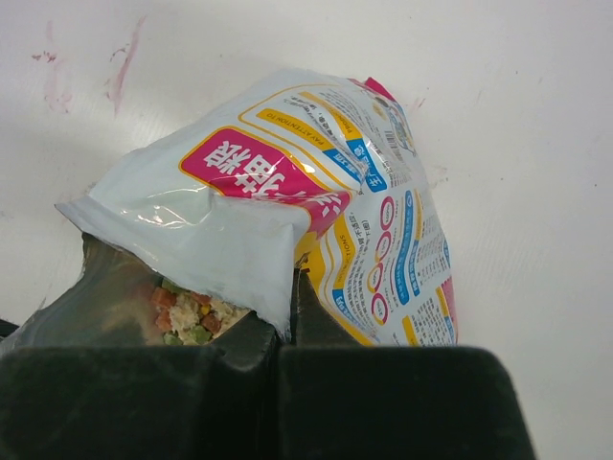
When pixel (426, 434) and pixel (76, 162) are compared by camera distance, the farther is pixel (76, 162).
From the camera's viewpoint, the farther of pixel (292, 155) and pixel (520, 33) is pixel (520, 33).
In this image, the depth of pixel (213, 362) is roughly 4 cm.
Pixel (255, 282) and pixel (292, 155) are 7 cm apart.
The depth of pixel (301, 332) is 9 cm.
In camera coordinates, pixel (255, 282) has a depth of 11 cm.
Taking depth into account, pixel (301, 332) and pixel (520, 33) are 48 cm apart.
